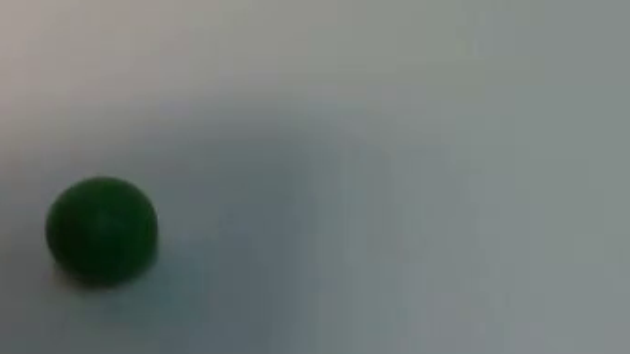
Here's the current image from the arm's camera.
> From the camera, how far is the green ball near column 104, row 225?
About 17.9 in.
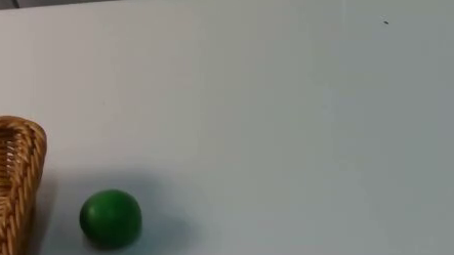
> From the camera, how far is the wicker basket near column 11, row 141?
About 19.6 in.
